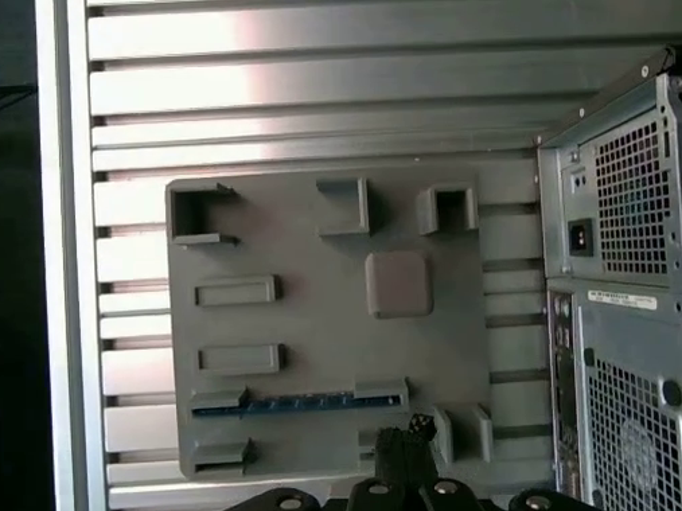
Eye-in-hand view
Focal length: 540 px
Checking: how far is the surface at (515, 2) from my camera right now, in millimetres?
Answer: 376 millimetres
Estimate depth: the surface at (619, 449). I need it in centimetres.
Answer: 27.3 centimetres
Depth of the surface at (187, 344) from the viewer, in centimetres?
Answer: 37.5 centimetres
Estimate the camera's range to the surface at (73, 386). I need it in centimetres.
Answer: 38.6 centimetres
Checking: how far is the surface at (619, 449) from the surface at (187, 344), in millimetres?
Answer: 274 millimetres
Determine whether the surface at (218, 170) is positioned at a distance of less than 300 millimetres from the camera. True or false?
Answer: False
